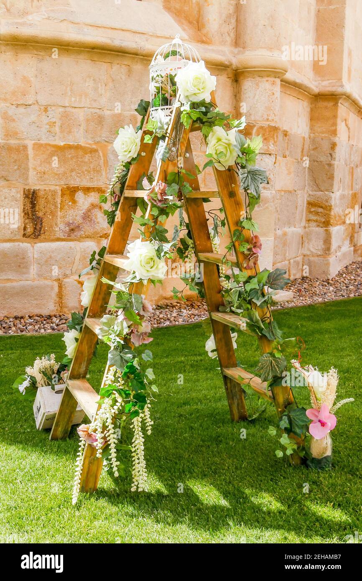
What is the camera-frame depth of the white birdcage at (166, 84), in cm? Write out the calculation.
Opposite edges: (188, 45), (150, 117)
True size parallel to the image plane ~ 34.5 cm
Size in pixels = sqrt((188 - 150)**2 + (117 - 45)**2) = 81 px
Focal length ~ 570 px
Distance from the camera = focal length * true size / size in pixels = 570 * 34.5 / 81 = 242.8 cm
